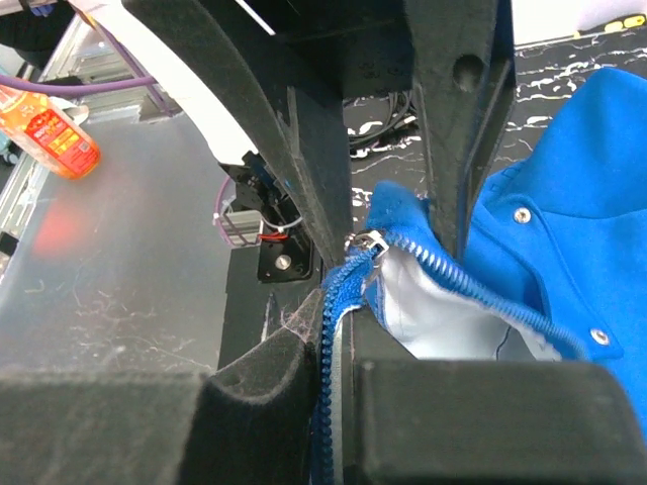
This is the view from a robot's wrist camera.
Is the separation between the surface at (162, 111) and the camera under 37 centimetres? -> No.
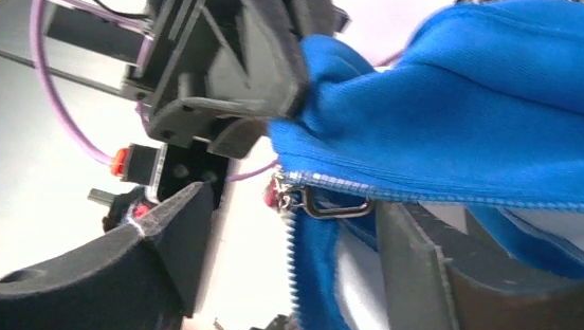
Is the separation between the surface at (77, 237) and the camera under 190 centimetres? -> No.
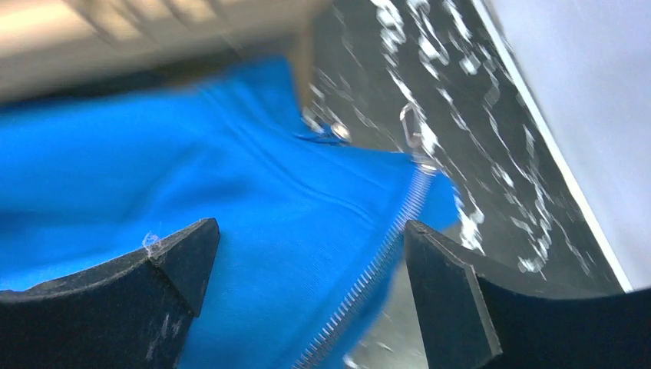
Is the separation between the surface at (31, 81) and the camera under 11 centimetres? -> No.
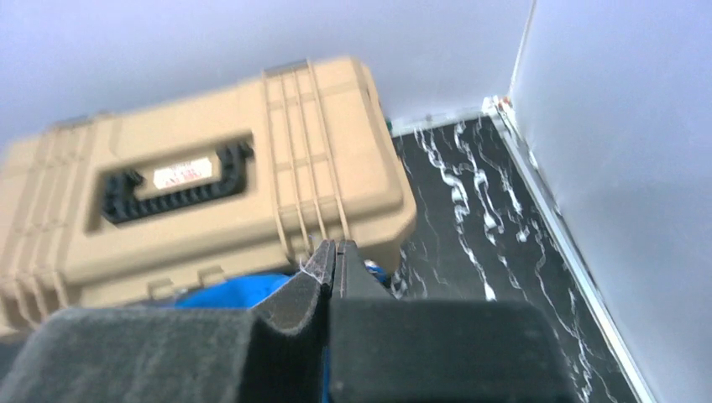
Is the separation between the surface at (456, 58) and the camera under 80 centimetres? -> Yes.
